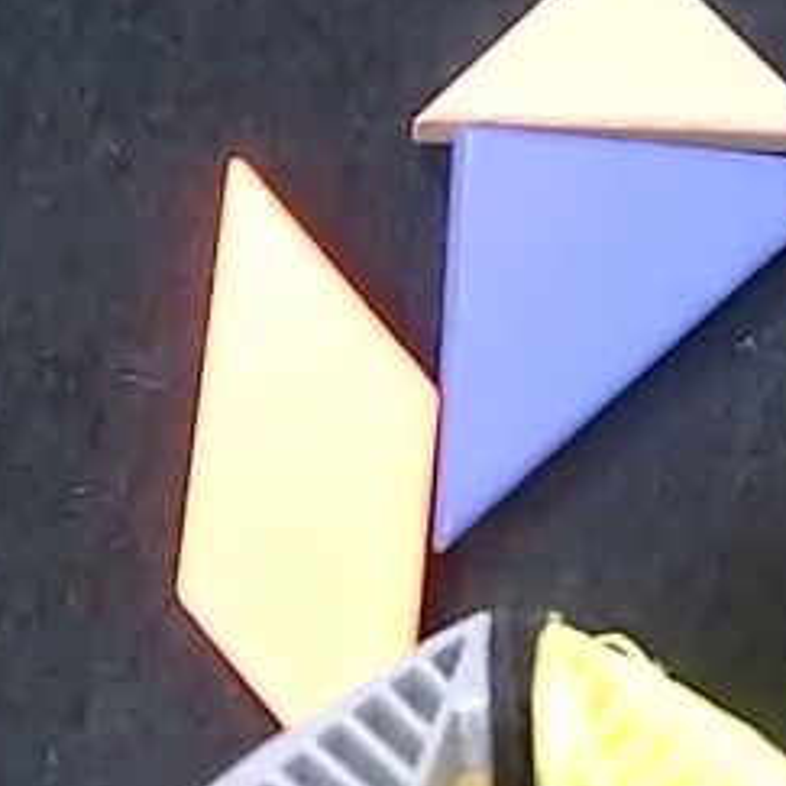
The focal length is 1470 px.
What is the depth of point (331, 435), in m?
0.16
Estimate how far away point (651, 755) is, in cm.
11.6
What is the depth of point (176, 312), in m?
0.16
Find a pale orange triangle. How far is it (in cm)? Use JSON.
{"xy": [629, 59], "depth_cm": 16.9}
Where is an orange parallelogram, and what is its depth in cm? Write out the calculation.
Location: (299, 454)
Edge pixels: (193, 434), (431, 458)
Size in the image = √((431 - 193)² + (458 - 434)²) = 239 px
Physical size ≈ 2.6 cm
Depth = focal length · physical size / size in the image = 1470 · 2.6 / 239 = 16.0 cm
